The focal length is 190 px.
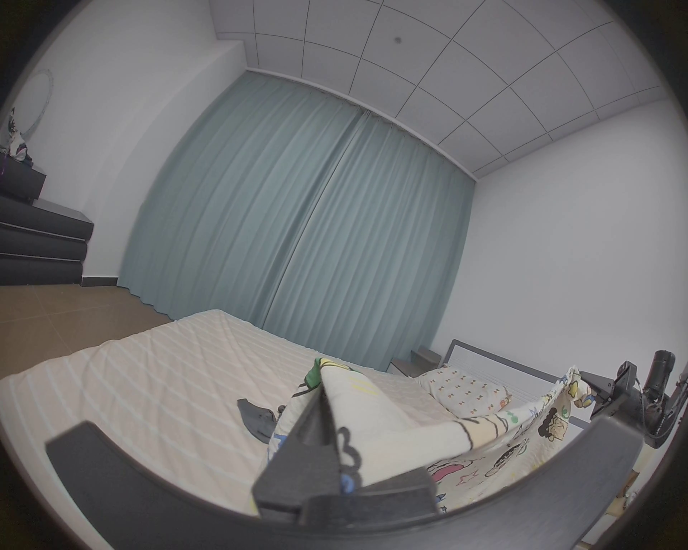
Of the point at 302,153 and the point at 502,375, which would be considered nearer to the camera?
the point at 502,375

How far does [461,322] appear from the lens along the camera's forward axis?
5.152 feet

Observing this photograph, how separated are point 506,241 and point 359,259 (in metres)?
1.412

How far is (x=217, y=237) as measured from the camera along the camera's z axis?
140.5cm

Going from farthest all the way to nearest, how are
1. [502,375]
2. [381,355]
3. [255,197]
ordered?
[381,355], [255,197], [502,375]

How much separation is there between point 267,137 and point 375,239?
1.466 meters

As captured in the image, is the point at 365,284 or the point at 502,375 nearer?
the point at 502,375

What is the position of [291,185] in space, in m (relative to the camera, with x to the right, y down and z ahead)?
(-0.459, -0.800, 1.531)

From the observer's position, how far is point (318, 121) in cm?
158.3

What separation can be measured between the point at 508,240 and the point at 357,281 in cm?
147.2

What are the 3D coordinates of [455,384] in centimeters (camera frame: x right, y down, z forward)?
(82.4, 79.9, 110.1)

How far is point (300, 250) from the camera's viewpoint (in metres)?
1.544

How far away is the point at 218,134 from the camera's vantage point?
136.0cm

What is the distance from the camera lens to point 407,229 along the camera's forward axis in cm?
176.7

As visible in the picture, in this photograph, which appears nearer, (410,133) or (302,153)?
(302,153)

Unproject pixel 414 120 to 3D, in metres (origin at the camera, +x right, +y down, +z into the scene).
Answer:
(0.807, -1.741, 1.635)

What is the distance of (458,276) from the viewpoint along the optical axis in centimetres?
184.5

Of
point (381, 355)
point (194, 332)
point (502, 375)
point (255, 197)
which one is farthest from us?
point (381, 355)

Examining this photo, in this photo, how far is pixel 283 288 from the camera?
4.951 ft

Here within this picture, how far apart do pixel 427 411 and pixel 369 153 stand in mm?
2208

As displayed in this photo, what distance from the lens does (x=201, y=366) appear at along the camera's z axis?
54.4 cm

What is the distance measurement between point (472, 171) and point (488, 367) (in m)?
2.291

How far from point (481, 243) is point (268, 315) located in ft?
7.238
